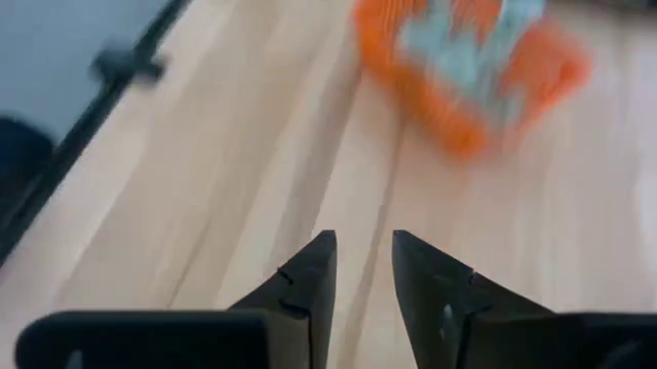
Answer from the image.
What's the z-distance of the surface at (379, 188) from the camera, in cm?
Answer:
24.2 centimeters
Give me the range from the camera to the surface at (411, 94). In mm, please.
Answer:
234 millimeters
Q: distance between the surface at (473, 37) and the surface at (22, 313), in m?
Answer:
0.362 meters
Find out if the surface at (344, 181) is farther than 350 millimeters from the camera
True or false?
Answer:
false
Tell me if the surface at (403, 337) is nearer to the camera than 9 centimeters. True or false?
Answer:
false
